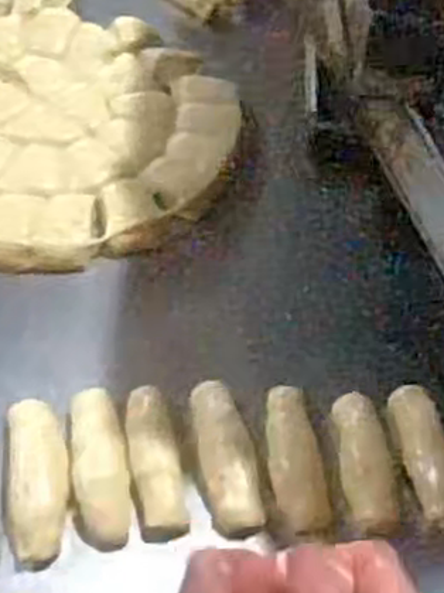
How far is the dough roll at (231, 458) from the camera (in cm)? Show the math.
Endpoints: (212, 380), (239, 537)
Real size ≈ 10.6 cm
Size in the image = √((239 − 212)² + (537 − 380)²) = 159 px
Focal length ≈ 990 px
Distance = focal length × real size / size in the image = 990 × 10.6 / 159 = 66.0 cm
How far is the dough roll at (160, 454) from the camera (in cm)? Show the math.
Endpoints: (144, 386), (166, 540)
Real size ≈ 10.3 cm
Size in the image = √((166 − 144)² + (540 − 386)²) = 156 px
Distance = focal length × real size / size in the image = 990 × 10.3 / 156 = 65.4 cm
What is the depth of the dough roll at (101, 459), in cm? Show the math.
Endpoints: (89, 388), (111, 550)
Real size ≈ 10.7 cm
Size in the image = √((111 − 89)² + (550 − 388)²) = 163 px
Distance = focal length × real size / size in the image = 990 × 10.7 / 163 = 65.0 cm
